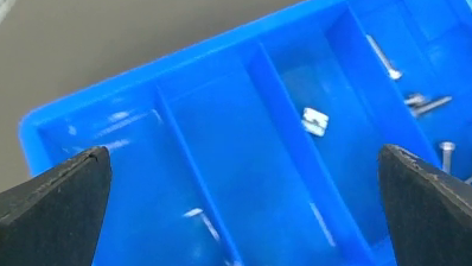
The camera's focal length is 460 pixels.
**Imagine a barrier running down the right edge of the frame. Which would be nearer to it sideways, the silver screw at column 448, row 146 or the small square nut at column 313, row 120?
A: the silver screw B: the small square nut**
A

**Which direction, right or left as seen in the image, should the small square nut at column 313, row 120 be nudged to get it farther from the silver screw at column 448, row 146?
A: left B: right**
A

